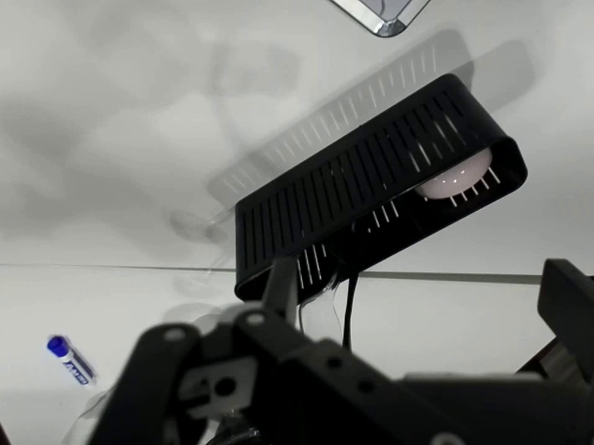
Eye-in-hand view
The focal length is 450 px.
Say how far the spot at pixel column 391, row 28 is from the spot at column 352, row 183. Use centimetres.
13.0 cm

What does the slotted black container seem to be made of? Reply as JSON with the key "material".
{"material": "plastic"}

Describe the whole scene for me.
A black container with slotted sides lies on a white surface, with a smooth pale object inside it. A small white item with a blue cap is at the lower left, and part of a silver-edged object shows at the top. Dark gripper parts fill much of the bottom of the view, and soft shadows fall across the surface.

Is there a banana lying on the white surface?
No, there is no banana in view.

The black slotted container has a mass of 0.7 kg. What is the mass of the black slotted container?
0.7 kg

